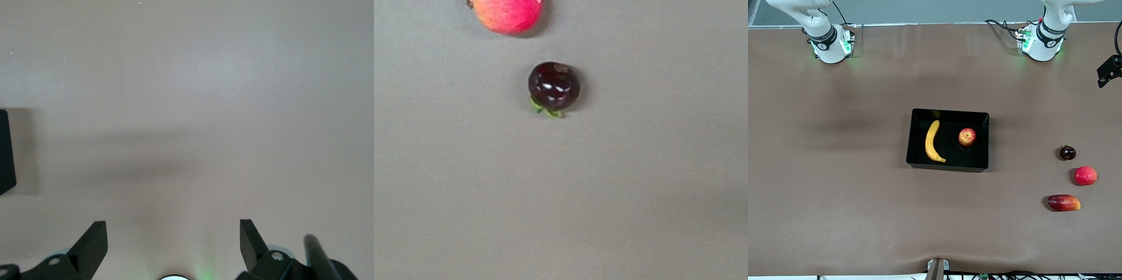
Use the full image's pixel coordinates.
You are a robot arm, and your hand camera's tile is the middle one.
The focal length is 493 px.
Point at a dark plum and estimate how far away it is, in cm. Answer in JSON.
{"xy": [554, 86], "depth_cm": 56.5}
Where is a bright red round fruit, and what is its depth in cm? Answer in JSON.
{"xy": [507, 0], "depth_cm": 53.8}
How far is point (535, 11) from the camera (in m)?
0.560
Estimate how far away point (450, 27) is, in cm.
61.6
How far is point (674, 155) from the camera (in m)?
0.623
